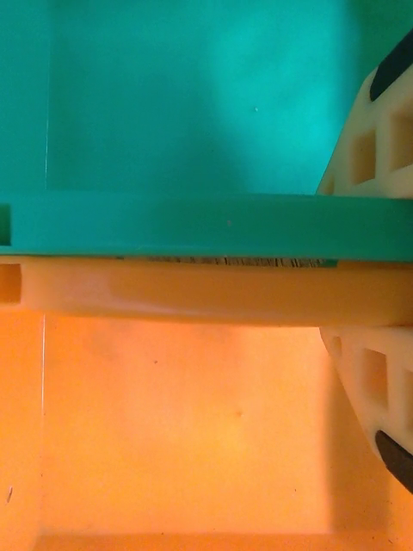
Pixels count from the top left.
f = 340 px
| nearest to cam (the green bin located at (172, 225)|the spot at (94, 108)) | The green bin located at (172, 225) |
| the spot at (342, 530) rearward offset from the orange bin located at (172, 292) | 8.1 cm |
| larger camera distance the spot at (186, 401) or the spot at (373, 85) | The spot at (186, 401) |
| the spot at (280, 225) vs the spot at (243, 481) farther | The spot at (243, 481) |
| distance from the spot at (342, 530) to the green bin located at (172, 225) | 15.3 cm |
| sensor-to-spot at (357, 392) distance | 6.8 cm |
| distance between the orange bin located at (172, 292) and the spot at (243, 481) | 11.7 cm |
